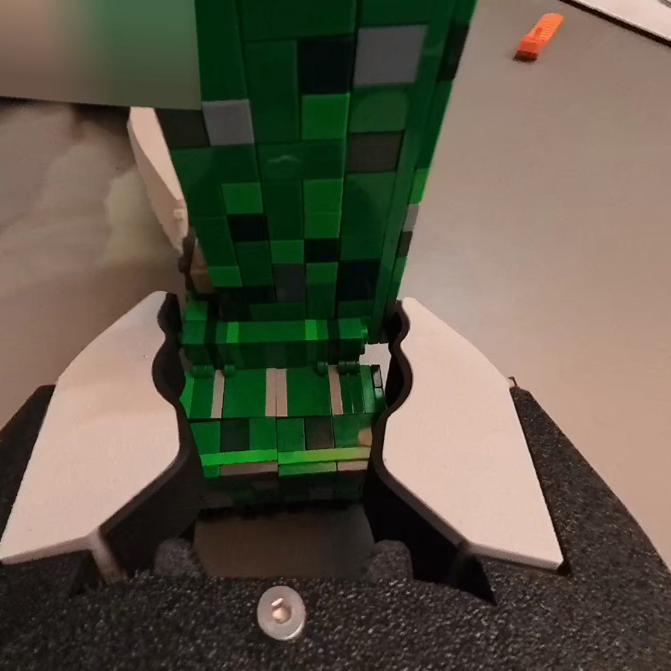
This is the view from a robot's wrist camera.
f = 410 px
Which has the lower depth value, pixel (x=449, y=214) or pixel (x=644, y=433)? pixel (x=644, y=433)
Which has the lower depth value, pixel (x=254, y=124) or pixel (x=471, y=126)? pixel (x=254, y=124)
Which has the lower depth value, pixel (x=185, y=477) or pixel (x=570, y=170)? pixel (x=185, y=477)
